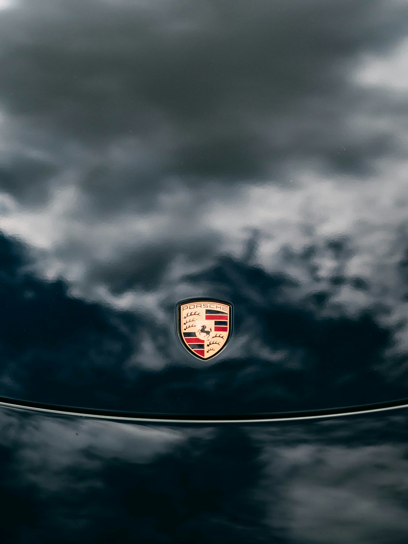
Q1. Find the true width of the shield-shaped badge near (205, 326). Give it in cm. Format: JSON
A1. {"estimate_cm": 5.0}

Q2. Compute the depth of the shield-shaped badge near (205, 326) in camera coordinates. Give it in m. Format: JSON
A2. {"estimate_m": 0.857}

